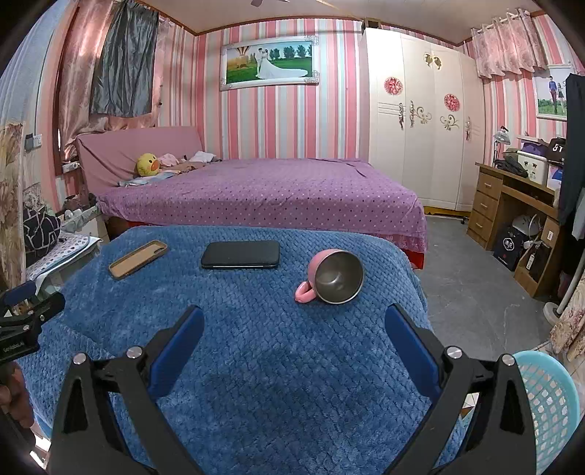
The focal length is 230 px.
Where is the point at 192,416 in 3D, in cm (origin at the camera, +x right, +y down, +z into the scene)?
(-10.0, 17.6, 15.6)

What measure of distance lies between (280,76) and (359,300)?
298.9cm

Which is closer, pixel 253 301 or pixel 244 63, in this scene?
pixel 253 301

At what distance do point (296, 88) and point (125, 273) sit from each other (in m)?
2.870

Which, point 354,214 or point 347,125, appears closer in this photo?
point 354,214

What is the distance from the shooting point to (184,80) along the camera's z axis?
2231 millimetres

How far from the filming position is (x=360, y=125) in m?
2.453

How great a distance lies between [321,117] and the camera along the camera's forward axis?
2.536 metres

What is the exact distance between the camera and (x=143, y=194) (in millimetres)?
1164

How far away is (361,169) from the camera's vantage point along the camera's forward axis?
1.654 m

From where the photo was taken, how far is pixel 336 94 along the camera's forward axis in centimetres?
237.4

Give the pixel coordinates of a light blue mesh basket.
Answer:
[548, 402]

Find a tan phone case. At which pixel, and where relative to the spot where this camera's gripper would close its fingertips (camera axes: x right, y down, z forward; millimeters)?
(138, 258), offset (-346, 5, 287)

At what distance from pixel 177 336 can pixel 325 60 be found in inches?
124.59

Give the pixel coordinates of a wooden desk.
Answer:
(512, 205)

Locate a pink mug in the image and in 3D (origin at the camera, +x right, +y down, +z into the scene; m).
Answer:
(335, 277), at (0.066, 0.058, 0.346)

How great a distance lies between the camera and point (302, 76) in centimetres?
230.4

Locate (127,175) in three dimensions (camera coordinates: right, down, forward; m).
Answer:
(-1.445, -0.562, 1.522)

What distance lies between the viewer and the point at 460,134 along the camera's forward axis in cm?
182.3

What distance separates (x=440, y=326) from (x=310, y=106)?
270.8 cm

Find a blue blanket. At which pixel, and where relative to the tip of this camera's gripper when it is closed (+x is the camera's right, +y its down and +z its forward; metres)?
(274, 347), offset (-0.023, 0.094, 0.122)

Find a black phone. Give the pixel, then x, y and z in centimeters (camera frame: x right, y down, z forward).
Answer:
[240,255], at (-10.0, 2.9, 42.4)
